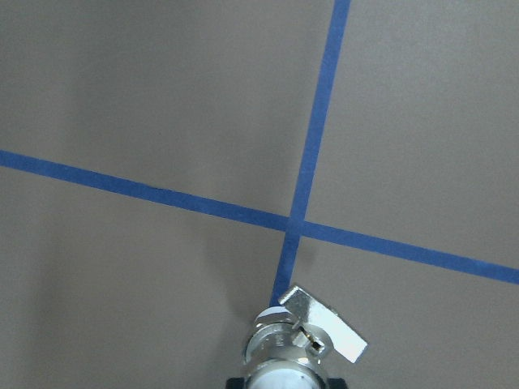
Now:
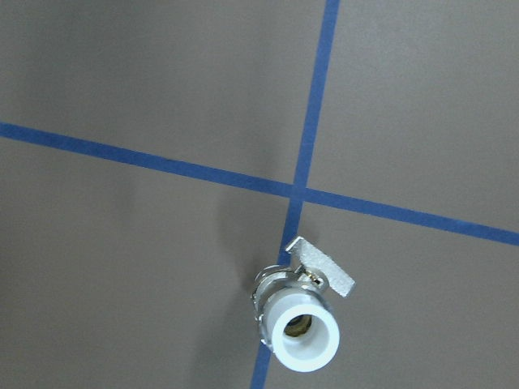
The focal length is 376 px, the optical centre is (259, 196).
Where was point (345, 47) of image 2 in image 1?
[352, 63]
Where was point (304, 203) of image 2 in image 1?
[302, 237]
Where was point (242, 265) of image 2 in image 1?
[232, 304]
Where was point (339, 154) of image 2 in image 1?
[342, 184]
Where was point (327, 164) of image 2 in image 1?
[328, 195]
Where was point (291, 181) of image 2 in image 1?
[287, 213]
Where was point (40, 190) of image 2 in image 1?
[16, 217]
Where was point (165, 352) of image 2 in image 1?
out of view
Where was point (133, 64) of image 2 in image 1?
[116, 83]
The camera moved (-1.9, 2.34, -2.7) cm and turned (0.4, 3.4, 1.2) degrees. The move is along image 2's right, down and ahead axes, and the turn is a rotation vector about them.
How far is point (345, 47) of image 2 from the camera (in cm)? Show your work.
In image 1: (352, 63)
Lens distortion: small
With the camera's turn undone = (352, 63) rotated by (-0.4, -3.4, -1.2) degrees = (326, 66)
Shift in x = 326 - 345 = -19 px
Pixels from centre = 326 - 259 = 67 px
Depth = (focal length * move right - pixels from centre * move ahead) / shift = (376 * (-1.9) - 67 * (-2.7)) / (-19) = (-714.4 - (-180.9)) / (-19) = -533.5 / (-19) = 28.1 cm
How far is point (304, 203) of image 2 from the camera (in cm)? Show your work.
In image 1: (302, 237)
Lens distortion: small
With the camera's turn undone = (302, 237) rotated by (-0.4, -3.4, -1.2) degrees = (280, 239)
Shift in y = 239 - 203 = 36 px
Pixels from centre = 239 - 196 = 43 px
Depth = (focal length * move down - pixels from centre * move ahead) / shift = (376 * 2.34 - 43 * (-2.7)) / 36 = (879.84 - (-116.1)) / 36 = 995.94 / 36 = 27.7 cm
